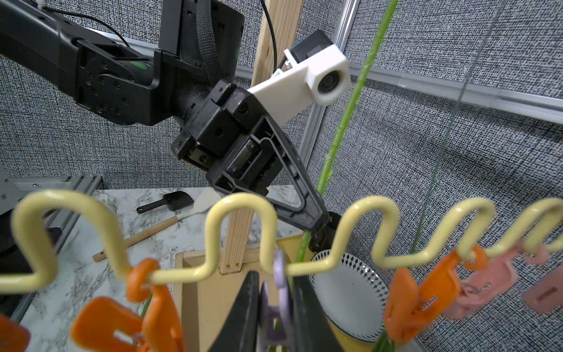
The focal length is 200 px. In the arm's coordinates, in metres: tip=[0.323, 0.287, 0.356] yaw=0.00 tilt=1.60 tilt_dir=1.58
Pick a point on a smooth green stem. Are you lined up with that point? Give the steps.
Smooth green stem: pixel (308, 237)
Going straight down, the gripper lands at: (276, 283)
Gap right in the image ~ 0.019 m
Gap up in the image ~ 0.031 m
Image right, in the arm's axes = (cos(yaw), sin(yaw)) = (cos(0.00), sin(0.00)) = (1.000, 0.000)
Image up, in the arm's axes = (-sin(yaw), cos(yaw)) = (0.000, 1.000)
Move = gap right * image right + gap up * image up = 0.019 * (1.000, 0.000) + 0.031 * (0.000, 1.000) = (0.019, 0.031) m
Target = tip + move = (0.323, 0.287) + (0.019, 0.031) = (0.342, 0.318) m
Distance to move = sqrt(0.019**2 + 0.031**2) = 0.036 m
Lined up (within 0.02 m)? 0.036 >= 0.02, so no
